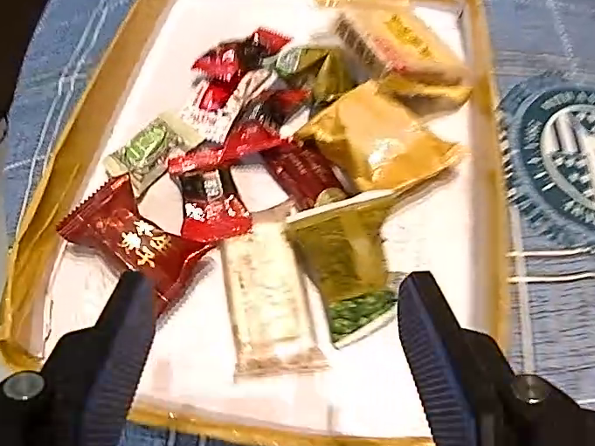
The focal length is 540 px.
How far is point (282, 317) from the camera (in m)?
0.240
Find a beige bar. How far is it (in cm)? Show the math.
Position in the image: (272, 304)
Edge pixels: (226, 298), (308, 288)
Size in the image = √((308 − 226)² + (298 − 288)²) = 83 px
True size ≈ 3.9 cm
Distance from the camera = focal length × true size / size in the image = 540 × 3.9 / 83 = 25.4 cm
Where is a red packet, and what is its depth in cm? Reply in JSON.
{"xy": [132, 243], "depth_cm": 24.8}
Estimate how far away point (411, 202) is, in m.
0.283
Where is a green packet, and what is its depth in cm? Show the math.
Position in the image: (350, 264)
Edge pixels: (335, 200), (385, 312)
Size in the image = √((385 − 335)² + (312 − 200)²) = 123 px
True size ≈ 5.8 cm
Distance from the camera = focal length × true size / size in the image = 540 × 5.8 / 123 = 25.5 cm
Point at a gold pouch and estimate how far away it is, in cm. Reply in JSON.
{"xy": [377, 133], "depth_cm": 27.5}
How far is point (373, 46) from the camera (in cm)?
29.9
